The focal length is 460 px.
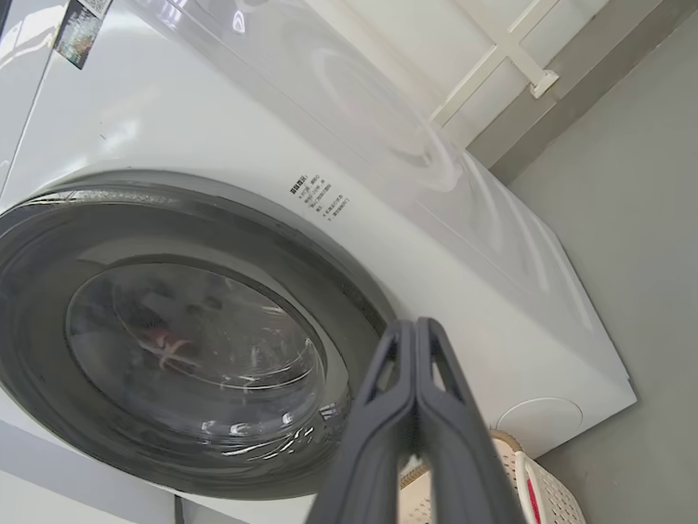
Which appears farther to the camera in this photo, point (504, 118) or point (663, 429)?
point (504, 118)

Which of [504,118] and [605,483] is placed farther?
[504,118]

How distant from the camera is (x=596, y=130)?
0.955 m

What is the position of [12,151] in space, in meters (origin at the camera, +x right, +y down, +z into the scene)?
(-0.285, -0.094, 0.408)

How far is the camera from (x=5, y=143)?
40.4cm

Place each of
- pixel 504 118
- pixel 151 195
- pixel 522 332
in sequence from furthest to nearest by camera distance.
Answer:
1. pixel 504 118
2. pixel 522 332
3. pixel 151 195

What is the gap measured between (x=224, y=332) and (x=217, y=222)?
0.225 meters

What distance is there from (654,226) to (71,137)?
0.785m

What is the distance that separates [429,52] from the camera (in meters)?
1.098

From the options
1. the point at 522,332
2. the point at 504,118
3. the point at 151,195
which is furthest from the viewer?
the point at 504,118

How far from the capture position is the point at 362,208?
405 mm

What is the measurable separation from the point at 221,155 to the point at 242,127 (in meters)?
0.033

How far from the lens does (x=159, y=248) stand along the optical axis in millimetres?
420

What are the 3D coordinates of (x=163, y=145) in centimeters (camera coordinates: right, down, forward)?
(-15.6, -9.8, 39.9)

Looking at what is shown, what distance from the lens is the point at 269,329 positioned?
1.783ft

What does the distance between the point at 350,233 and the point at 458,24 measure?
87.7 centimetres

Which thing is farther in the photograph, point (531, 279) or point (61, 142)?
point (531, 279)

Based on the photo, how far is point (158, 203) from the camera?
37.4cm

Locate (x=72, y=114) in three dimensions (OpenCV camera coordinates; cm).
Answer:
(-22.4, -12.1, 38.9)

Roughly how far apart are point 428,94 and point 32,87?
94.4 cm

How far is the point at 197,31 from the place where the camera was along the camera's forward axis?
36.8cm

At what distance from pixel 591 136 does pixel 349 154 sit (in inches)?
30.97

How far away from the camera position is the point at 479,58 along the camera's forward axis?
3.580 ft
